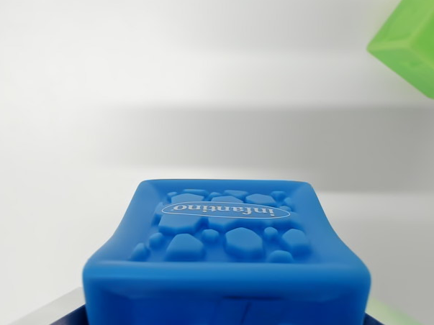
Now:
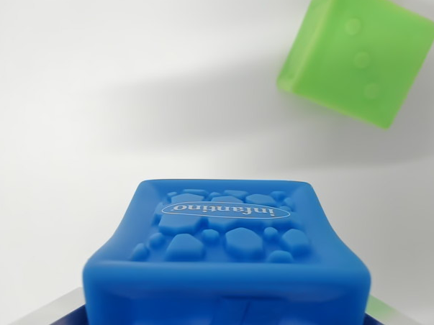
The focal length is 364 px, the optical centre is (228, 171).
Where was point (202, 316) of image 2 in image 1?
moved
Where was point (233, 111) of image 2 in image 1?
[318, 71]
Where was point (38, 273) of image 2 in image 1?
[73, 198]
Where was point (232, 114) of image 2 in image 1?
[316, 74]
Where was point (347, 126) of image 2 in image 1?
[424, 111]
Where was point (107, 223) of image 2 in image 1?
[159, 160]
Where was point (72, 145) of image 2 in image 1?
[145, 70]
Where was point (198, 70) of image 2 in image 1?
[295, 20]
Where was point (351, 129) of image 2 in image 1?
[427, 116]
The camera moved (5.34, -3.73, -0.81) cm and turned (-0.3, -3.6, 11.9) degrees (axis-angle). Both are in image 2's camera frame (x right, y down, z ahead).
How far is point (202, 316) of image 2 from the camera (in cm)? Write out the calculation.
Match in image 1: it moved, so can't triangulate
Depth ≈ 7.3 cm
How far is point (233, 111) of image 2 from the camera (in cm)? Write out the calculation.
Match in image 1: (318, 71)
Lens distortion: small
With the camera's turn undone = (318, 71) rotated by (0.3, 3.6, -11.9) degrees = (319, 48)
Disparity in x = 319 - 233 = 86 px
Pixels from centre = 319 - 228 = 91 px
Depth = (focal length × move right - pixels from centre × move ahead) / disparity = (364 × 5.34 - 91 × (-0.81)) / 86 = (1943.76 - (-73.71)) / 86 = 2017.47 / 86 = 23.5 cm
